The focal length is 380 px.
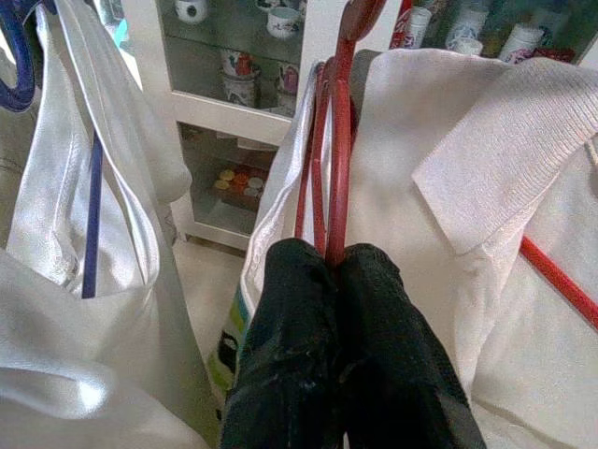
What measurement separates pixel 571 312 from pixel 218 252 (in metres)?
0.94

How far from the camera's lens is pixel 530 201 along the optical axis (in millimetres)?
122

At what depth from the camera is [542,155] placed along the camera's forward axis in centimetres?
11.8

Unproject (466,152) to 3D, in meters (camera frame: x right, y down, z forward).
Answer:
(0.060, -0.024, 0.137)

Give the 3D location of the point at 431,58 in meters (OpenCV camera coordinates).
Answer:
(0.051, -0.064, 0.148)

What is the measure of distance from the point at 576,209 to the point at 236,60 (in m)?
0.69

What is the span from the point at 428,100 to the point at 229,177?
0.81 meters

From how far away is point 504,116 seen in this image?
127 millimetres

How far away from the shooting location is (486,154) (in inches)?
5.19

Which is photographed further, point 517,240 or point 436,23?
point 436,23

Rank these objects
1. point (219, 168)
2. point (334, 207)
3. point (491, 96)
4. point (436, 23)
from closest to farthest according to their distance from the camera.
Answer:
point (334, 207) → point (491, 96) → point (436, 23) → point (219, 168)

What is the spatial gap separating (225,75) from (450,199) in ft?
2.19

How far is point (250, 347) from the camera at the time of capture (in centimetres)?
6.4

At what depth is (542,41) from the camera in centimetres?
56.2

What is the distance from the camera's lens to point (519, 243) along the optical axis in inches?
5.19

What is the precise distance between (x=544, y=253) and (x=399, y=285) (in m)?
0.09

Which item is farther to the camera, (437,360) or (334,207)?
(334,207)

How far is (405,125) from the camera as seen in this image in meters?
0.17

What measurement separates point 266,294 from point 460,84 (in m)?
0.12

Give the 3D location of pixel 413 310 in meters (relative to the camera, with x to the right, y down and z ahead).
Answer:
(0.021, 0.017, 0.071)

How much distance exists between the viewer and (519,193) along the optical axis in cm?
12.4

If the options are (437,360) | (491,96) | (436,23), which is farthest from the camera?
(436,23)

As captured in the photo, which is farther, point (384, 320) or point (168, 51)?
point (168, 51)
